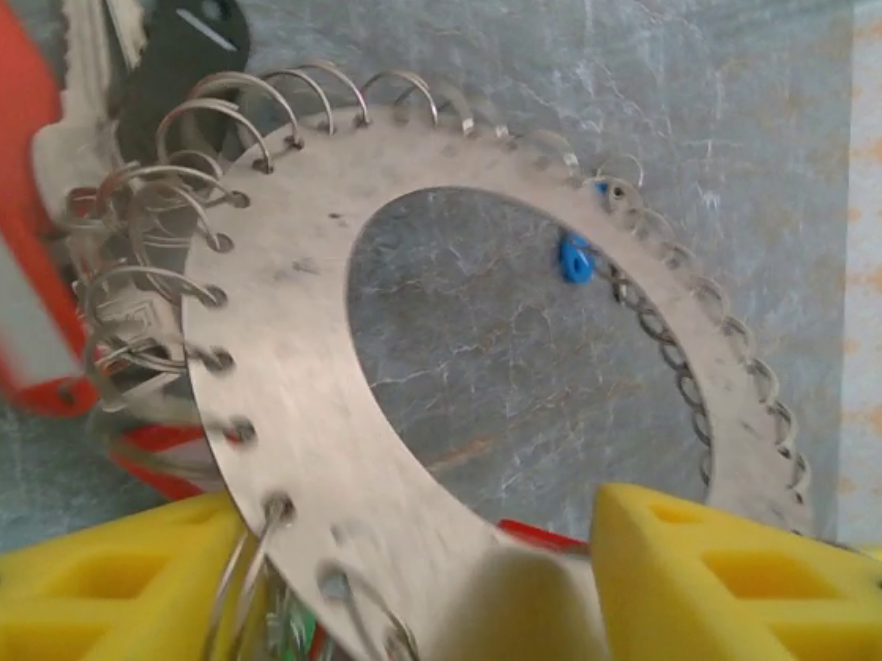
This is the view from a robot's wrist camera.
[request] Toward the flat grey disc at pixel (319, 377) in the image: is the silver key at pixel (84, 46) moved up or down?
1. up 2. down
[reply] 2
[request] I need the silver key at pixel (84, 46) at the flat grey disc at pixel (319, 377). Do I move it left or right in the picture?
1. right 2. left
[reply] 1
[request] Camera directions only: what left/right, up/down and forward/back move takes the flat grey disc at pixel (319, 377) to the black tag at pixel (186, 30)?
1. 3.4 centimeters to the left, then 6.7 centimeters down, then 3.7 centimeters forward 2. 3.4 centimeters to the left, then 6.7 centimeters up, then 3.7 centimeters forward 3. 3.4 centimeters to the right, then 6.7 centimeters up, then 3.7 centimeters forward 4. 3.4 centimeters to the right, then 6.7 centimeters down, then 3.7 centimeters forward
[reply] 2
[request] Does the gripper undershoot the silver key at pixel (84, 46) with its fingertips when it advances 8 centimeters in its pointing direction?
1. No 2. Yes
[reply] 1
